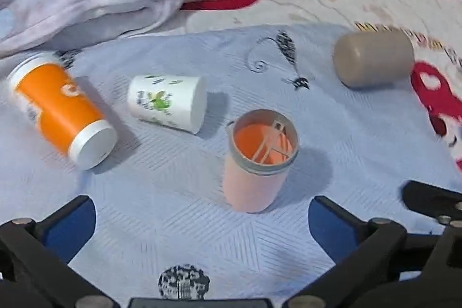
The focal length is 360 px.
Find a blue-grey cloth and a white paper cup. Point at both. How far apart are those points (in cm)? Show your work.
Blue-grey cloth: at (146, 205), depth ≈ 37.8 cm
White paper cup: at (167, 103), depth ≈ 39.1 cm
Gap in the image plane ≈ 11.1 cm
Depth gap = 39.1 - 37.8 = 1.3 cm
Total distance = √(gap in the image plane² + depth gap²) = √(11.1² + 1.3²) = 11.2 cm
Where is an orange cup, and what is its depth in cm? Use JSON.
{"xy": [63, 110], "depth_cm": 37.0}
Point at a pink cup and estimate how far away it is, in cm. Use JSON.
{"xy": [259, 163], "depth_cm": 28.4}
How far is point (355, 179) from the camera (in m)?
0.398
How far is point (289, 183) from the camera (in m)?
0.395
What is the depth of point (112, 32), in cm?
52.8
